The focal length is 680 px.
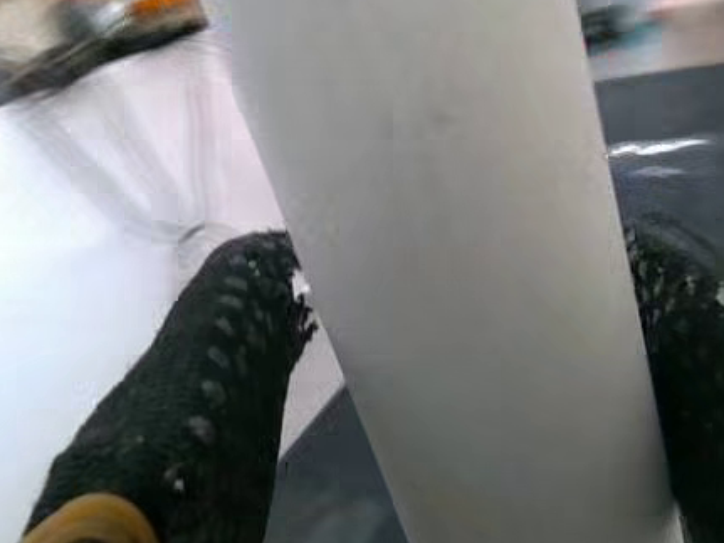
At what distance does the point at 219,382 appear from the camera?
6.8 cm

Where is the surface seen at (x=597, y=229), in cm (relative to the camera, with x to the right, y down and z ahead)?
(2.3, -0.4, 6.7)

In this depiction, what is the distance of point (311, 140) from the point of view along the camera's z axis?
0.065 metres

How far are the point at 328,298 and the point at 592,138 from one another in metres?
0.032

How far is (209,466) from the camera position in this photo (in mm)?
63

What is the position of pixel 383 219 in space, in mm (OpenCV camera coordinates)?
(2, -5, 65)

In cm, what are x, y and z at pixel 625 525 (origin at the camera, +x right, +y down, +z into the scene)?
(2.9, 2.8, 7.6)

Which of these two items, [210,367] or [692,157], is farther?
[692,157]

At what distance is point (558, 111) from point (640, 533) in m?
0.049

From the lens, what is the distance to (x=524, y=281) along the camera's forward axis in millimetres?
64

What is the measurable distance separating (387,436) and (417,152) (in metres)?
0.035

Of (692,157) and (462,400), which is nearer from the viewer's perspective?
(462,400)

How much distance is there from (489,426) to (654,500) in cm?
2.3

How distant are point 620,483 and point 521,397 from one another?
0.017 m

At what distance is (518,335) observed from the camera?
0.066 m

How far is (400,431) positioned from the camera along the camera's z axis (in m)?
0.077

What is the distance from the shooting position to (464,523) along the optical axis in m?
0.079

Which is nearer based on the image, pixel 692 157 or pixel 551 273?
pixel 551 273

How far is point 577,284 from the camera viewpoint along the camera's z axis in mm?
66

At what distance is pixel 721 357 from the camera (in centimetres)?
6.7
